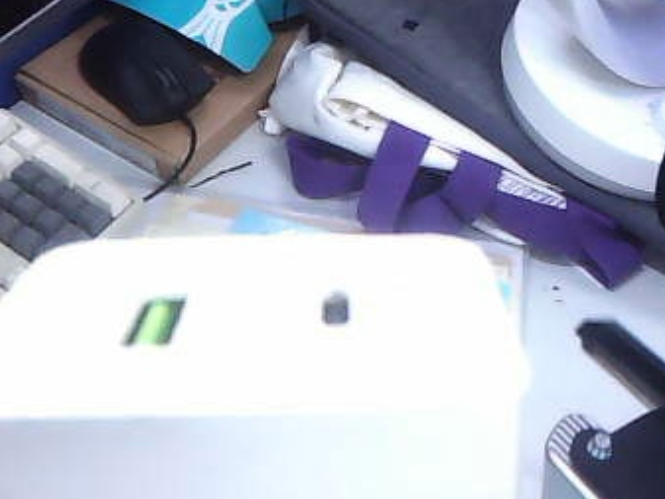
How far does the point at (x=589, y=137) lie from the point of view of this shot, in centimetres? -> About 58.6 cm.
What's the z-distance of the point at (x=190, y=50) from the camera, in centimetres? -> About 71.9 cm.
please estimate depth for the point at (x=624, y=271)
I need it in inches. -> About 24.6 in.
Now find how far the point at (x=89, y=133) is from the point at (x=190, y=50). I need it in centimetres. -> About 10.4 cm.
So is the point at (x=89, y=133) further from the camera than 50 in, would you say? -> No.
